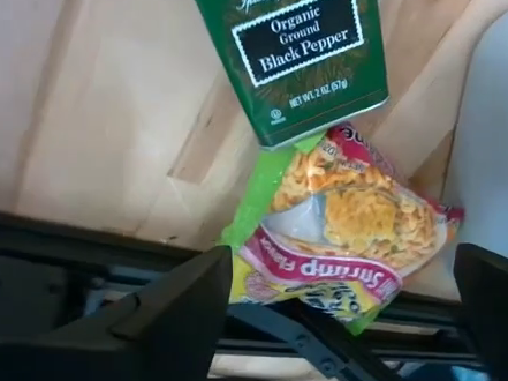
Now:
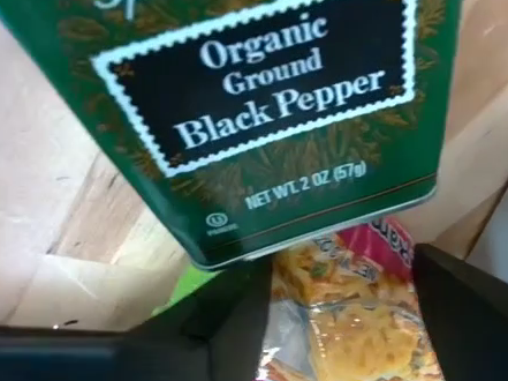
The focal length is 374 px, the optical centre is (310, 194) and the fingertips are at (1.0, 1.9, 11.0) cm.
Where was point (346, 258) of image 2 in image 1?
[343, 160]
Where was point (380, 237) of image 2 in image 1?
[363, 147]
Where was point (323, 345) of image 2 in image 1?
[335, 215]
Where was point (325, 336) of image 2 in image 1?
[336, 209]
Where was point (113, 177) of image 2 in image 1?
[209, 119]
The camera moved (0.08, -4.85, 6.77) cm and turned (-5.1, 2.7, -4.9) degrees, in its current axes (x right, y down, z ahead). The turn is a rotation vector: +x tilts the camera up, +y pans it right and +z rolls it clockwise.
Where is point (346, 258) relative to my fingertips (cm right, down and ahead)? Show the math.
Match in image 1: (343, 160)
Lens distortion: small
With the camera's turn undone = (343, 160) rotated by (5.1, -2.7, 4.9) degrees = (330, 129)
Shift in y = 129 - 258 = -129 px
Pixels from centre = 129 - 194 = -65 px
Depth = (focal length * move down - pixels from centre * move ahead) / shift = (374 * (-4.85) - (-65) * 6.77) / (-129) = (-1813.9 - (-440.05)) / (-129) = -1373.85 / (-129) = 10.6 cm
Right of the camera = (x - centre x) * depth / focal length = (346 - 310) * 10.6 / 374 = 1.0 cm
Down from the camera = (y - centre y) * depth / focal length = (258 - 194) * 10.6 / 374 = 1.8 cm
From the fingertips = (right, down, depth) - fingertips = (1.0, 1.8, 10.6) - (1.0, 1.9, 11.0) = (0.0, -0.1, -0.4) cm
Would closing now pinch that exact spot? yes
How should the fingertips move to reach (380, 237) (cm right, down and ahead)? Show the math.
Match in image 1: (363, 147)
Lens distortion: small
With the camera's turn undone = (363, 147) rotated by (5.1, -2.7, 4.9) degrees = (351, 117)
Shift in y = 117 - 237 = -120 px
Pixels from centre = 117 - 194 = -77 px
Depth = (focal length * move down - pixels from centre * move ahead) / shift = (374 * (-4.85) - (-77) * 6.77) / (-120) = (-1813.9 - (-521.29)) / (-120) = -1292.61 / (-120) = 10.8 cm
Right of the camera = (x - centre x) * depth / focal length = (380 - 310) * 10.8 / 374 = 2.0 cm
Down from the camera = (y - centre y) * depth / focal length = (237 - 194) * 10.8 / 374 = 1.2 cm
From the fingertips = (right, down, depth) - fingertips = (2.0, 1.2, 10.8) - (1.0, 1.9, 11.0) = (1.0, -0.7, -0.2) cm
Would closing now pinch that exact spot? yes
